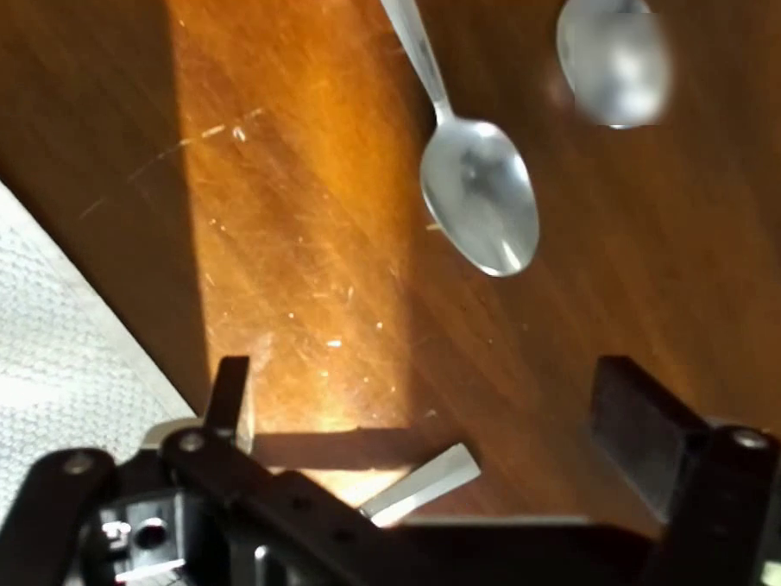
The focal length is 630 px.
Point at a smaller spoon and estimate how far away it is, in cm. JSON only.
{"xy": [614, 61], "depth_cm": 19.2}
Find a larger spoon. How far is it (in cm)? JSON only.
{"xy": [481, 195], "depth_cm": 21.3}
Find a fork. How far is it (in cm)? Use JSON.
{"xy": [425, 484], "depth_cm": 26.6}
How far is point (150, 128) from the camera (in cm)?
21.2
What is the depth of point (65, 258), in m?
0.226
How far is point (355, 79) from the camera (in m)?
0.206
